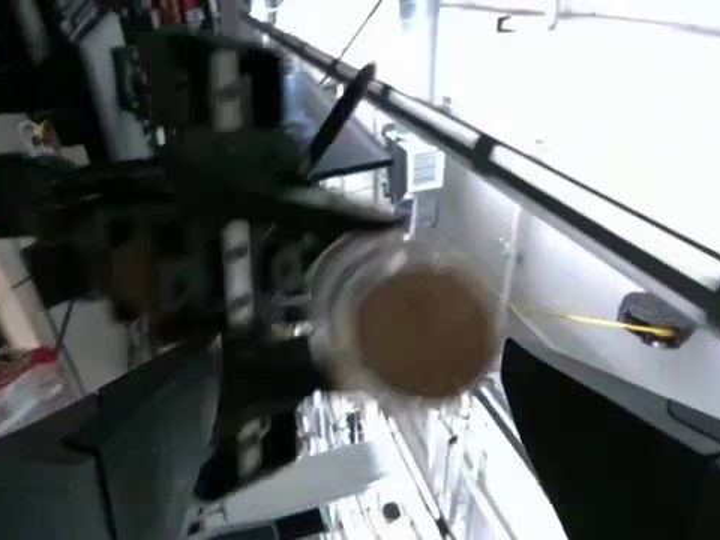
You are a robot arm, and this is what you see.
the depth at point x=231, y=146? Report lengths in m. 0.17 m
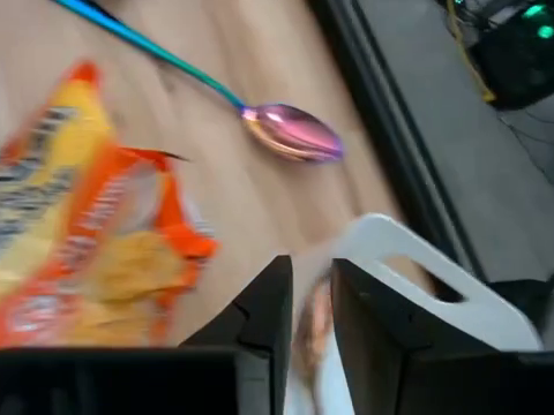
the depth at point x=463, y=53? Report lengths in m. 2.36 m
